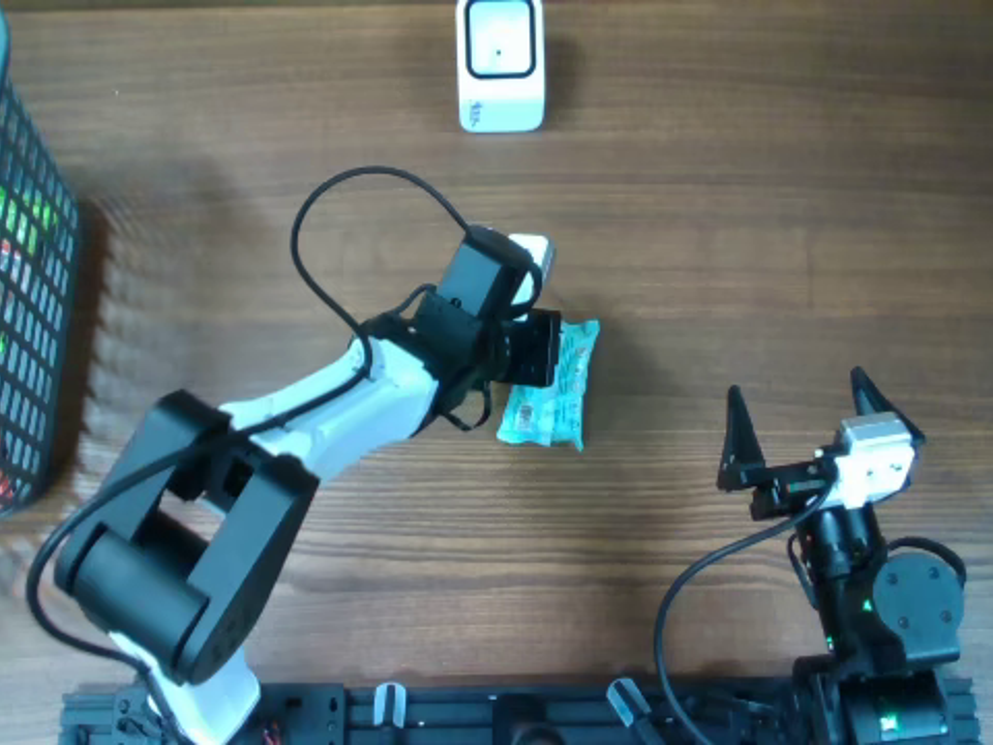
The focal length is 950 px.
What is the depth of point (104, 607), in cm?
46.8
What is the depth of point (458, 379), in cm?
66.5
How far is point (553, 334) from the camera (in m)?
0.791
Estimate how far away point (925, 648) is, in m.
0.578
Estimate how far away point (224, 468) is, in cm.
49.4
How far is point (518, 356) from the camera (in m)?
0.793
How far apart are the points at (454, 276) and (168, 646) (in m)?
0.336
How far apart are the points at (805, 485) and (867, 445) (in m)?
0.099
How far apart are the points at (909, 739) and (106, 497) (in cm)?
52.7
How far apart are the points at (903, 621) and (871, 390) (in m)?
0.200
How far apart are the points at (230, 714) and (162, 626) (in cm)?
22.8
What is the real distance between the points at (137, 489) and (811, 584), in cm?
47.6
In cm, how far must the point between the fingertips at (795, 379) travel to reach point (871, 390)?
5.6
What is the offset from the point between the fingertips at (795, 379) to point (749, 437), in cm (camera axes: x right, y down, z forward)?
-4.7, 4.3, -4.0
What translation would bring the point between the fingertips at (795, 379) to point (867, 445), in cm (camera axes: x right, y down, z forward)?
5.8, 5.2, 0.3
